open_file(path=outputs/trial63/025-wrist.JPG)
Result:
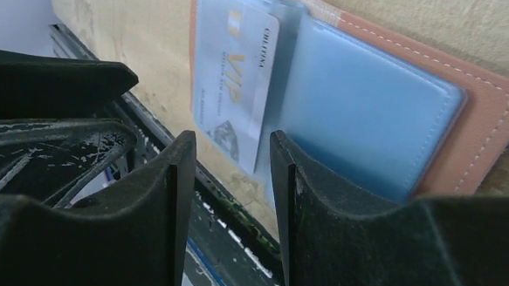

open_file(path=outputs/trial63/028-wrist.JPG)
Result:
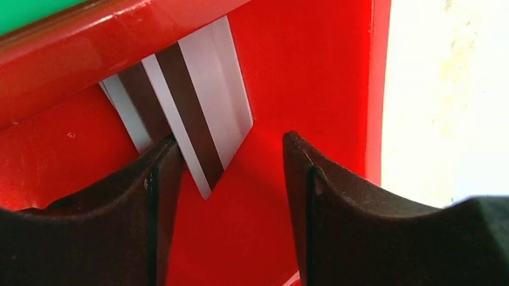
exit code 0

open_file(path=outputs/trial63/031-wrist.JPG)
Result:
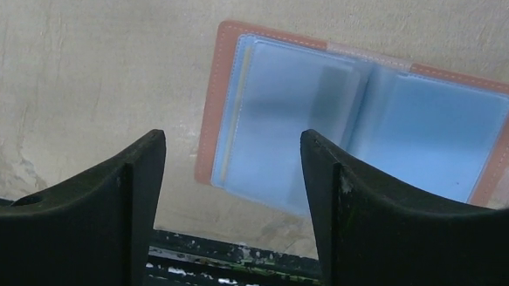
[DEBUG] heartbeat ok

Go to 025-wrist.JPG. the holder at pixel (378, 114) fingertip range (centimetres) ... 6.3
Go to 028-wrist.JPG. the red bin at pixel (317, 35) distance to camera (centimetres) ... 10.8
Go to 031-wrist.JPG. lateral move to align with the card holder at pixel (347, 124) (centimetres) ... 6.1 to the right
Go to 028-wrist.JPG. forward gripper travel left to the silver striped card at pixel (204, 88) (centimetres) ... 1.8
